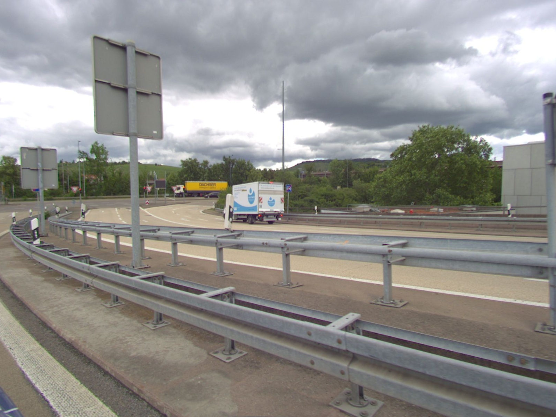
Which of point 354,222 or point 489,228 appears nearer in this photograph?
point 489,228

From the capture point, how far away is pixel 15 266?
8622 millimetres

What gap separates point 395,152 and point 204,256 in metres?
58.5

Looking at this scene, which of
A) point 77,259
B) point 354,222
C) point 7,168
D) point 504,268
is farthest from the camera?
point 7,168

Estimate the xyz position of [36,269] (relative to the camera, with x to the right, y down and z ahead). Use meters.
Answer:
(-5.86, 1.44, 8.08)

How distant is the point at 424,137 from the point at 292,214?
34.1 metres

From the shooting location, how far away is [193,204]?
7038cm

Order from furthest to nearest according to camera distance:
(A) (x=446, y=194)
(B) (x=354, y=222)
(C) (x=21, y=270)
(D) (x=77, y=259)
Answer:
1. (A) (x=446, y=194)
2. (B) (x=354, y=222)
3. (C) (x=21, y=270)
4. (D) (x=77, y=259)

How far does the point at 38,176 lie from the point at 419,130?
55952mm

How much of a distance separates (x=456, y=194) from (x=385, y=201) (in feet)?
37.0

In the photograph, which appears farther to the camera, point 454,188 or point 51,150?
point 454,188

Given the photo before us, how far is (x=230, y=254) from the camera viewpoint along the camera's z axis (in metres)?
8.45

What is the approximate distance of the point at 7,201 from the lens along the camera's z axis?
2948 inches

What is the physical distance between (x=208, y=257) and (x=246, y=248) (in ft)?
9.71

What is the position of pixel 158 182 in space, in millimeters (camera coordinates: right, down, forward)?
(-23333, -4847, 66261)

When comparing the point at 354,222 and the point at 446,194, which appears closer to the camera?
the point at 354,222

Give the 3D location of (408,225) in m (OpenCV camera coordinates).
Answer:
(7.45, 0.93, 20.33)

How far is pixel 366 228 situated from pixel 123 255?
50.9 feet

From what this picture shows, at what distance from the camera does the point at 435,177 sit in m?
53.4

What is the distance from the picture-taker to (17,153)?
12.9m

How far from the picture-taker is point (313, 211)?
7069 centimetres

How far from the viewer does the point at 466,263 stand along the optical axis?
3.47 metres

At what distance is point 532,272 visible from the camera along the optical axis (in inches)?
124
